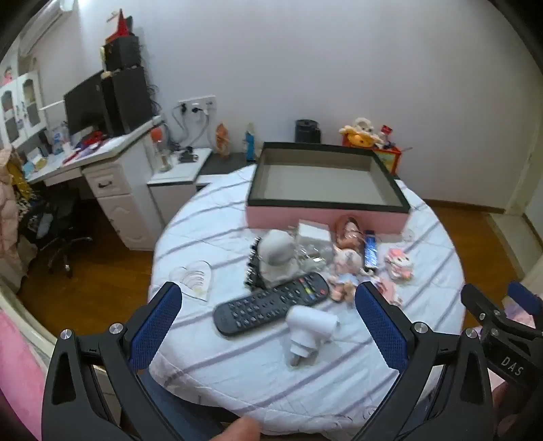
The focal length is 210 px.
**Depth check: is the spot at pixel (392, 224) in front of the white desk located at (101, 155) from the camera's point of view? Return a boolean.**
true

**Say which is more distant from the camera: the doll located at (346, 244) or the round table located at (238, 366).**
doll

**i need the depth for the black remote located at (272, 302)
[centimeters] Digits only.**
24.1

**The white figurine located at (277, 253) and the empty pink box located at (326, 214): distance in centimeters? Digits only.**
11.7

